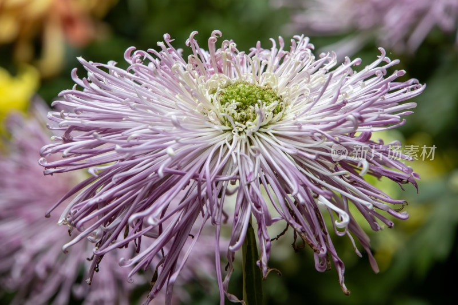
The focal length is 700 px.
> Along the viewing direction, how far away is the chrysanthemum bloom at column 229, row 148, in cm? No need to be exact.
I'd estimate 24 cm.
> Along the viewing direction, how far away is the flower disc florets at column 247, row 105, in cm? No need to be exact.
I'd estimate 25 cm.
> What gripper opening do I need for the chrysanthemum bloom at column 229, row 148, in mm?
Looks like 120 mm.
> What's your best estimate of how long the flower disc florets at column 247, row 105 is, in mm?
Roughly 26 mm at its longest.
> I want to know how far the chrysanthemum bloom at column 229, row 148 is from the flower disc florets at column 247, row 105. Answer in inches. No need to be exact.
Estimated: 1 in.
